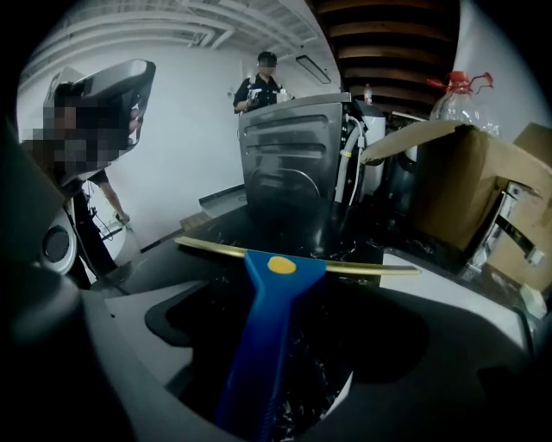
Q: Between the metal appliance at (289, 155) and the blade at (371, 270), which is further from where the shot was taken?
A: the metal appliance
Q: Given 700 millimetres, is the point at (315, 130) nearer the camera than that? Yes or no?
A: yes
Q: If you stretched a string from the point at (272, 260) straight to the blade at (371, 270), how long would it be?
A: roughly 114 millimetres
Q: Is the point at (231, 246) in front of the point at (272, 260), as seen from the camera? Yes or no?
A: no
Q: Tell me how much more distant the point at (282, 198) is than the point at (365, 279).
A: roughly 211 millimetres
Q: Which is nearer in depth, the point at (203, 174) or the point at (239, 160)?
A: the point at (203, 174)
